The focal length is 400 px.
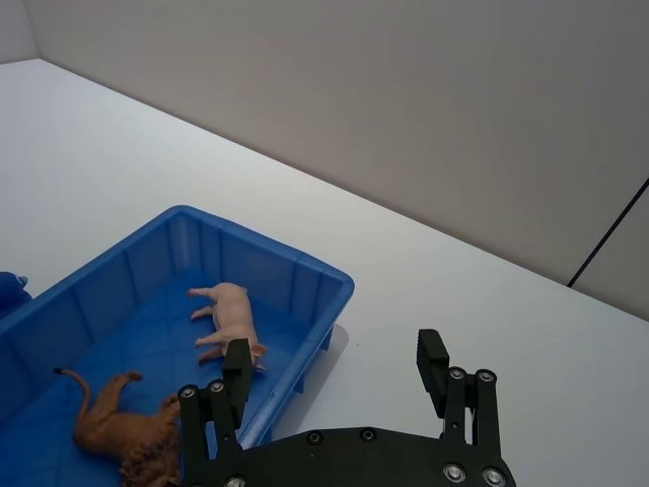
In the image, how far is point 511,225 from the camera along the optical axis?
456mm

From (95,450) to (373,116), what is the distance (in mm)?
417

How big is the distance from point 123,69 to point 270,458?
28.43 inches

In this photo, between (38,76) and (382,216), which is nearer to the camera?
(382,216)

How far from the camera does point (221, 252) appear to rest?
35.8 centimetres

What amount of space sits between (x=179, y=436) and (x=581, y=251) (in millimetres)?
429

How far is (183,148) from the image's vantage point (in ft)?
1.86

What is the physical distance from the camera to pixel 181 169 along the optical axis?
1.730ft

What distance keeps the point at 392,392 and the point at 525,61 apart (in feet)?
1.07

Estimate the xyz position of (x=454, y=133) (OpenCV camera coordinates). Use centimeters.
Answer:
(14.8, -12.1, 43.8)

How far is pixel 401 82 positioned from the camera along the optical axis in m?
0.44

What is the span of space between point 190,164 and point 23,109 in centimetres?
29.6

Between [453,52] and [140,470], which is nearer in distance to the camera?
[140,470]

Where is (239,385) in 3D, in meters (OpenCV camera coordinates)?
(-0.031, 0.055, 0.154)

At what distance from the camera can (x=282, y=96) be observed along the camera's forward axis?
1.730ft

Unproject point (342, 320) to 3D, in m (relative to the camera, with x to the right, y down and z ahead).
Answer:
(0.020, 0.071, 0.373)

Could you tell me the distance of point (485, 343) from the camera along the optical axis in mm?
374

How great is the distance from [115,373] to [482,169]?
0.41 metres

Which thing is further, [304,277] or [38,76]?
[38,76]

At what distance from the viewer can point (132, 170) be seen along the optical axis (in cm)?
51.3

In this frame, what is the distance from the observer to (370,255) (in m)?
0.45

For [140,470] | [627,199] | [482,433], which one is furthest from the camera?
[627,199]

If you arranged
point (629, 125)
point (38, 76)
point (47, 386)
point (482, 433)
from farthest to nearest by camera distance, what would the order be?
point (38, 76), point (629, 125), point (47, 386), point (482, 433)
